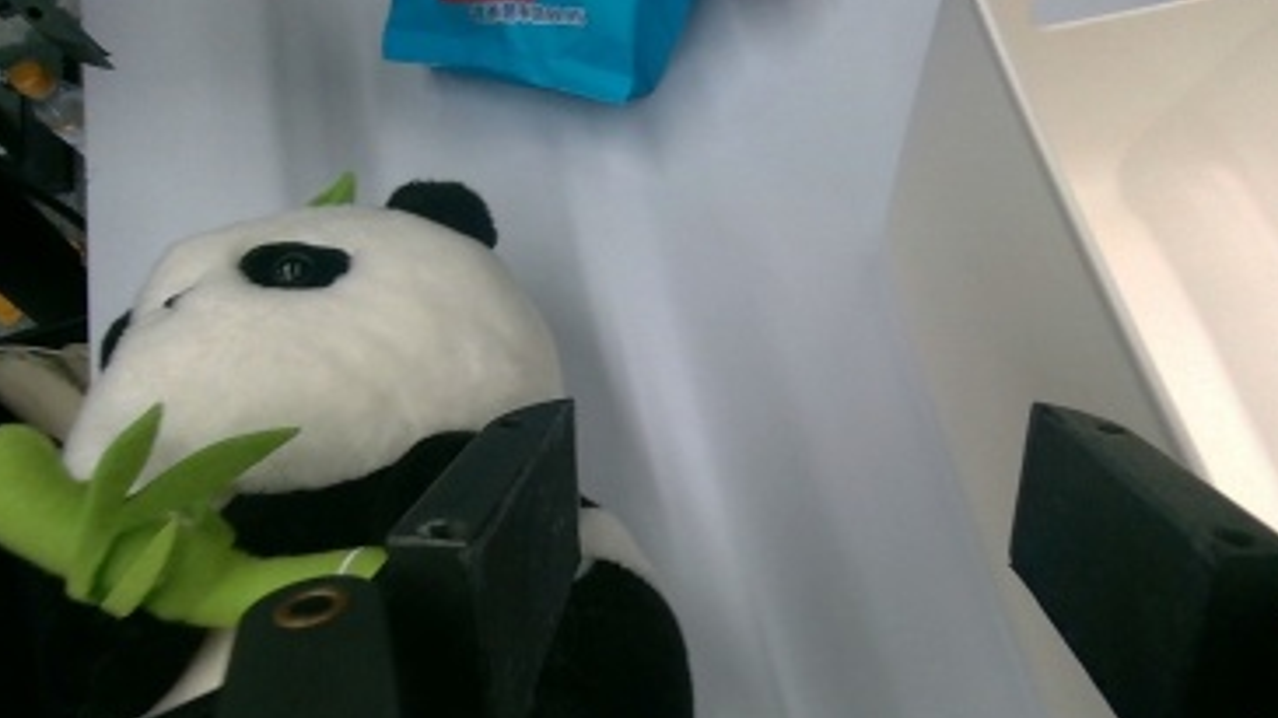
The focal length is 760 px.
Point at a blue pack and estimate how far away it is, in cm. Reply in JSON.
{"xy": [572, 36], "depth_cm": 30.2}
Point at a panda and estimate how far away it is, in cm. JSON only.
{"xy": [330, 320], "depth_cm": 18.8}
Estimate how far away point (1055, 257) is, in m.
0.163
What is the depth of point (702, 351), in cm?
30.1
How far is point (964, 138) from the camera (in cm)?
19.7
